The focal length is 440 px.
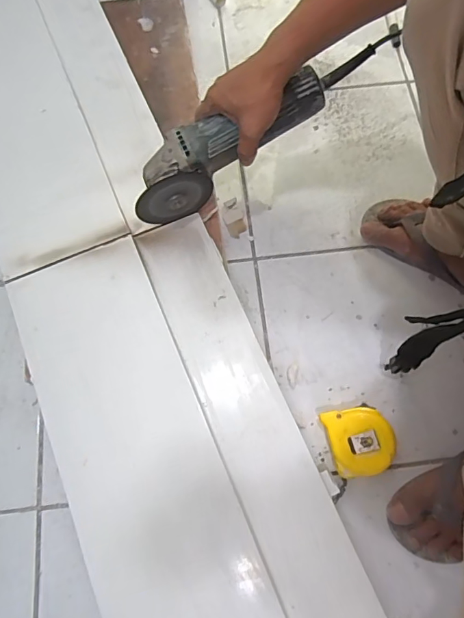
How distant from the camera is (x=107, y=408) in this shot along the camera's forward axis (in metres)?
0.524

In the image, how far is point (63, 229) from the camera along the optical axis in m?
0.592

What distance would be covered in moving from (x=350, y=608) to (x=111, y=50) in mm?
824

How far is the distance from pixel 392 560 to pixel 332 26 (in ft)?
1.888

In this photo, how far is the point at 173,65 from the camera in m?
0.725

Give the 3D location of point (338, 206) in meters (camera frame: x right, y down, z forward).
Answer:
(0.158, -0.153, 0.654)

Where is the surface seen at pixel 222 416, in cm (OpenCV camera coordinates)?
(-1.2, 12.8, 52.6)

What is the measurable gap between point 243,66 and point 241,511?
0.498 meters

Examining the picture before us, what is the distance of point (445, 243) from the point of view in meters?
0.511

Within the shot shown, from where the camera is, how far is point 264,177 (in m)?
0.675

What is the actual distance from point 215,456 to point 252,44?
0.680 metres

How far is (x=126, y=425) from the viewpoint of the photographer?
1.696ft

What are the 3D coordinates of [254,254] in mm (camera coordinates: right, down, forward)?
(32, -78, 635)

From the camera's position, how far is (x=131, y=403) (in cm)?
52.6

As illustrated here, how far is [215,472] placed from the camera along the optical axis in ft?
1.626

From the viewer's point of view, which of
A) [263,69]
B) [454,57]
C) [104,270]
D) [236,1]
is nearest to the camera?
[454,57]

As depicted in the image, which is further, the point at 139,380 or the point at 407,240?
the point at 407,240

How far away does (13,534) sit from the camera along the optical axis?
515mm

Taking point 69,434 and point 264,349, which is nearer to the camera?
point 69,434

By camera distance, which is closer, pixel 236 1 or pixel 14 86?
pixel 14 86

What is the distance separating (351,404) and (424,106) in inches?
13.81

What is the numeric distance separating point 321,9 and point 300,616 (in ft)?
1.973

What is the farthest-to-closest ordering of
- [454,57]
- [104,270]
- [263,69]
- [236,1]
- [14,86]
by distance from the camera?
[236,1] > [14,86] > [104,270] > [263,69] > [454,57]
